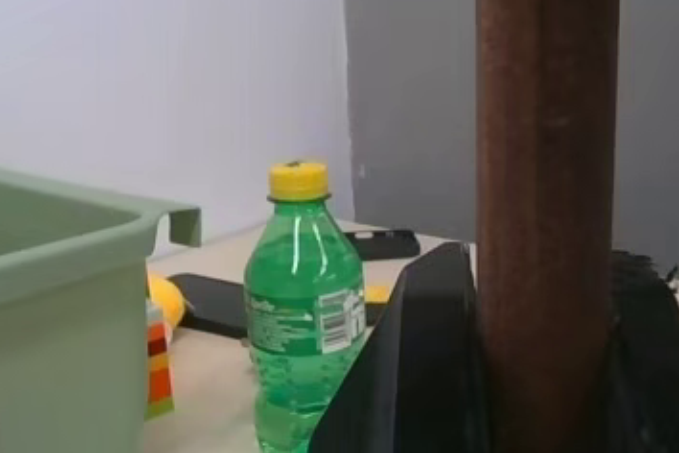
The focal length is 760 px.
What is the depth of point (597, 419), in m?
0.07
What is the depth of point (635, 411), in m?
0.06
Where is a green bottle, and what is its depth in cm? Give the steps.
Position in the image: (305, 311)
Endpoints: (247, 319), (364, 308)
Size in the image = sqrt((364 - 247)^2 + (319 - 308)^2) = 118 px
Physical size ≈ 5.9 cm
Distance from the camera = focal length * physical size / size in the image = 760 * 5.9 / 118 = 38.0 cm
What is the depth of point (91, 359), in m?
0.31
